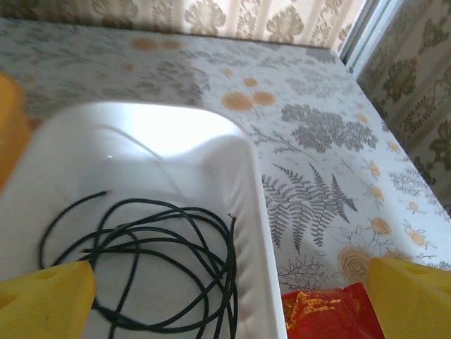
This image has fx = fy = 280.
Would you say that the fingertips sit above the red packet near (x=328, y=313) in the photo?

Yes

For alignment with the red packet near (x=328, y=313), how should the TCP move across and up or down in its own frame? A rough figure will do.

Right by 0.07 m, down by 0.09 m

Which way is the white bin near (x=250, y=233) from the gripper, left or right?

Right

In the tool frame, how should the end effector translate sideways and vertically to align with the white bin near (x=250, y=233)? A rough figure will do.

Right by 0.02 m, down by 0.05 m

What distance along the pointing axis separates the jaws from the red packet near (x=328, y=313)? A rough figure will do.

Approximately 0.05 m

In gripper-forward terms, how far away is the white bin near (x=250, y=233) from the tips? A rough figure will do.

Approximately 0.09 m

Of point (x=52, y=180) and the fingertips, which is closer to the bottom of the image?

The fingertips

